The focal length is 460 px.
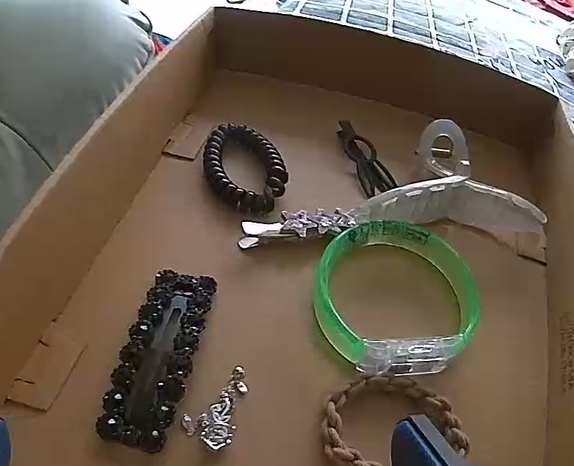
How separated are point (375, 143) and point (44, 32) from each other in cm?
41.1

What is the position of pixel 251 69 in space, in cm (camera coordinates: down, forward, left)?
(-11.5, 30.7, 2.1)

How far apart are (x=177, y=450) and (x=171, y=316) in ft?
0.181

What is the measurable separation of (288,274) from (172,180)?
0.083 meters

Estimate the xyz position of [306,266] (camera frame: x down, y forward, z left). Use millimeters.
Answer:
(15, 211, -9)

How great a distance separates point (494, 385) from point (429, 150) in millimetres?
123

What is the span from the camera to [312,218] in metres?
0.219

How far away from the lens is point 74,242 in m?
0.182

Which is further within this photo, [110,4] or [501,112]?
[110,4]

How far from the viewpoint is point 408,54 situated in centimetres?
27.4

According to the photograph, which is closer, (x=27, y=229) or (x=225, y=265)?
(x=27, y=229)

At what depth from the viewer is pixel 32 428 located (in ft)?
0.477

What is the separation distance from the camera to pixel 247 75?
30.7 centimetres

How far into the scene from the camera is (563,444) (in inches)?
6.06

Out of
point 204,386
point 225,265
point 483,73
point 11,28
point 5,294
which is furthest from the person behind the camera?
point 11,28

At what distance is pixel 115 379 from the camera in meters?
0.157

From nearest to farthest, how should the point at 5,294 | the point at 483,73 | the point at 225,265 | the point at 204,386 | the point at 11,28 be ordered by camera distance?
the point at 5,294, the point at 204,386, the point at 225,265, the point at 483,73, the point at 11,28

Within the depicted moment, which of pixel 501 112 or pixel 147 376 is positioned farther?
pixel 501 112

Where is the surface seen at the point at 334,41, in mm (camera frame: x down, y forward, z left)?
(-125, 281, -35)

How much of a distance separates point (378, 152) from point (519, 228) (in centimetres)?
9.4

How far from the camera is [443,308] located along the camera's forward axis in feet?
0.672

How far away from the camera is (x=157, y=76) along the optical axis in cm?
22.8

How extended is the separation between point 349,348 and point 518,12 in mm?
576
